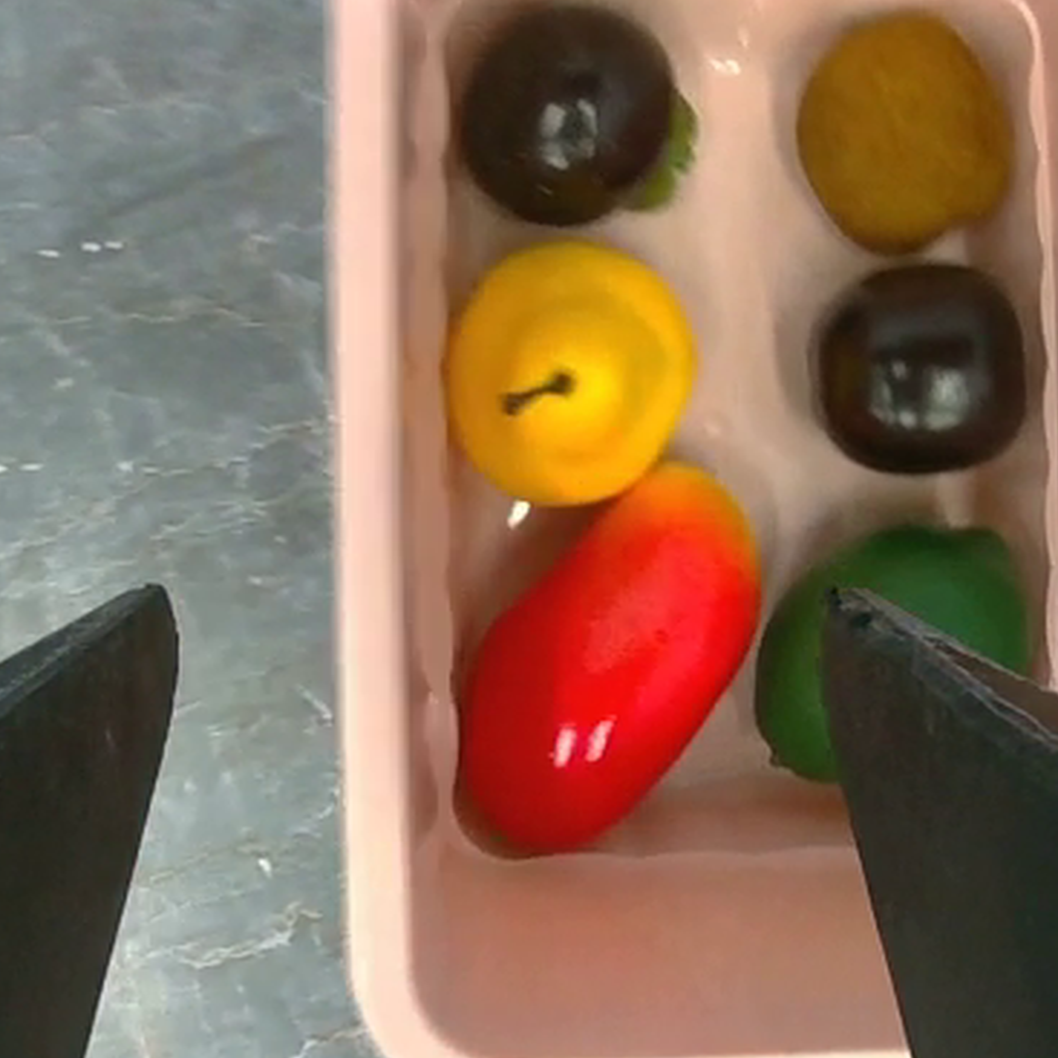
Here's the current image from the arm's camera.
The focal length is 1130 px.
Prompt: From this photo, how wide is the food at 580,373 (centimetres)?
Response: I'd estimate 7.0 centimetres.

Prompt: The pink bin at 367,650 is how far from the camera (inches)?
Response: Maybe 8.7 inches.

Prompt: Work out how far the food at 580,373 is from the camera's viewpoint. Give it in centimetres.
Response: Its depth is about 28.4 centimetres.

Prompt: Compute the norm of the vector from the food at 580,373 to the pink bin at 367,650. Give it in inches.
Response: About 3.9 inches, straight-line.

